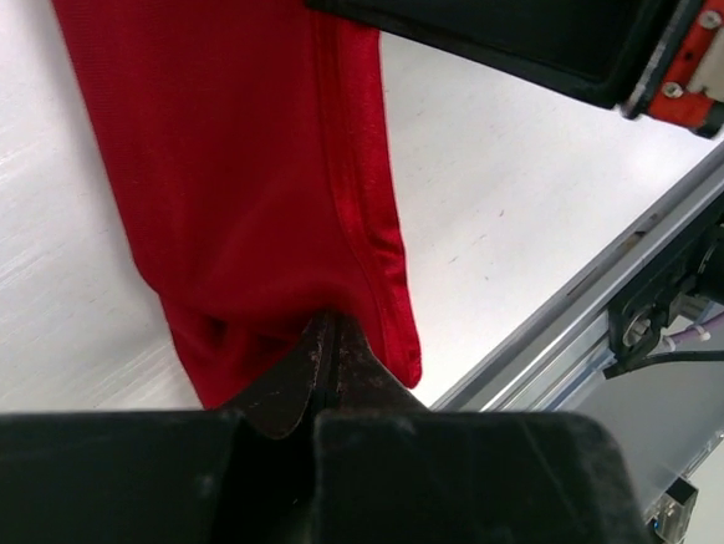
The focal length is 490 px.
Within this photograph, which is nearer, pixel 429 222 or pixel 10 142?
pixel 10 142

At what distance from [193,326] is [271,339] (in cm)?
2.3

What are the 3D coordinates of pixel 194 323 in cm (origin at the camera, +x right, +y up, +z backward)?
(-4.9, -1.5, -14.2)

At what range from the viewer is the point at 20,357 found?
127mm

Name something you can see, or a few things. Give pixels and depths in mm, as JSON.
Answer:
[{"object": "napkin", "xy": [240, 150], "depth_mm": 133}]

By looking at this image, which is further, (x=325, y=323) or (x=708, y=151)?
(x=708, y=151)

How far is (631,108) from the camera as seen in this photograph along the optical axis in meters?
0.084

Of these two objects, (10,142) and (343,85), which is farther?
(343,85)

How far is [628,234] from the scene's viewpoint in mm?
291

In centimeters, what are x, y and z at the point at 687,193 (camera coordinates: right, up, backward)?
(21.0, 5.1, -31.3)

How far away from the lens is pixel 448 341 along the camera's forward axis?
23.2 cm

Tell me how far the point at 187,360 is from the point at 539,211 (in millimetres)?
167

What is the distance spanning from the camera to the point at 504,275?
23.4 cm

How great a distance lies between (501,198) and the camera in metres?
0.209

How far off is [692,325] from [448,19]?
40.8 centimetres

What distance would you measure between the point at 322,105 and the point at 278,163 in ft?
0.067

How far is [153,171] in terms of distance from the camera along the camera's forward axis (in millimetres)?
123

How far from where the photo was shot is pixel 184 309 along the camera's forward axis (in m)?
0.140
